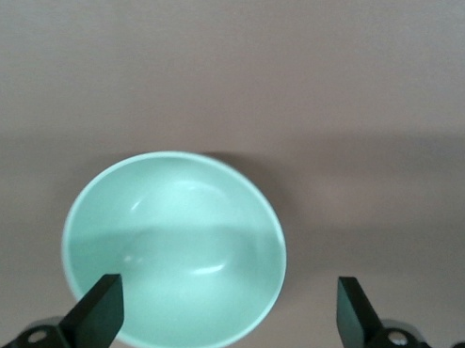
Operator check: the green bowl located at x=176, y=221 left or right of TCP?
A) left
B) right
A
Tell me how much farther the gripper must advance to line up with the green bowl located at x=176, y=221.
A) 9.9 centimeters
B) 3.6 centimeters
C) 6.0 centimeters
A
